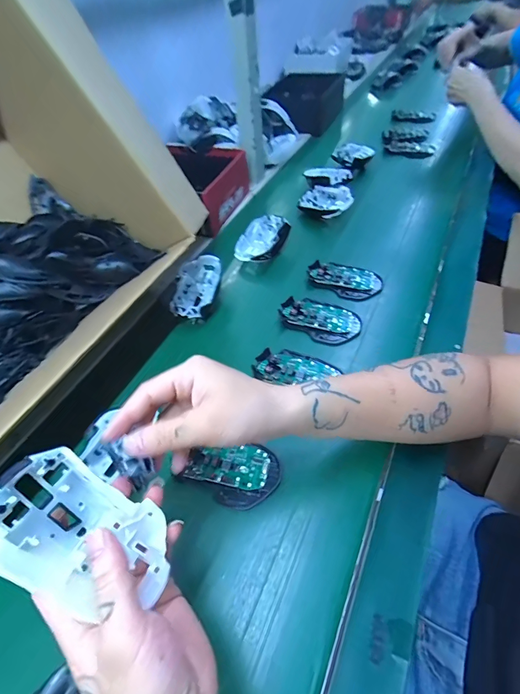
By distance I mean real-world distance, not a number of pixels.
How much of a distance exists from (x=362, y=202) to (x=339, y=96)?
45.6 centimetres

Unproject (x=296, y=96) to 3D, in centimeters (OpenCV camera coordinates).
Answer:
(10.9, -74.0, 102.1)

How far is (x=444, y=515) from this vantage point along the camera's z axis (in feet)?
1.485

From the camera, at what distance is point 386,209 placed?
2.287 feet

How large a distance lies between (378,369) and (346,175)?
1.754 feet

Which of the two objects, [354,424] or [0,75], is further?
[0,75]

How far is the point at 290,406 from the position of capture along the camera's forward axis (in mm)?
262

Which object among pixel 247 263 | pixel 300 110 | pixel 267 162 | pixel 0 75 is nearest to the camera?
pixel 0 75

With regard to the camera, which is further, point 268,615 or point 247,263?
point 247,263

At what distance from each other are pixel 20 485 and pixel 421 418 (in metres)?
0.304

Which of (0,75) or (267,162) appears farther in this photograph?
(267,162)

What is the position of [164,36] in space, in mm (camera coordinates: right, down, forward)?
(-189, -610, 678)

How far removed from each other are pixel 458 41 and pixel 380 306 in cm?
68.7

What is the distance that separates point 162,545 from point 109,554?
0.042m

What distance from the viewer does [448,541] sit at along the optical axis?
43.1 centimetres

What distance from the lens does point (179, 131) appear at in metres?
0.856

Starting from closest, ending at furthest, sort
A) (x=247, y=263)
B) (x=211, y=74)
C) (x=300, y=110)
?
(x=247, y=263) → (x=211, y=74) → (x=300, y=110)

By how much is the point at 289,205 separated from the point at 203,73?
343 mm

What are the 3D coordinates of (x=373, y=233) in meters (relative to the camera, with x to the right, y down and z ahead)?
(0.225, -0.224, 0.680)

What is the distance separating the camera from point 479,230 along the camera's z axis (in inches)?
24.92

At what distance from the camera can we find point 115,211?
0.493 meters

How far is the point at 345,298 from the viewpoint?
533 millimetres

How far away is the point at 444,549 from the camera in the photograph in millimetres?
427
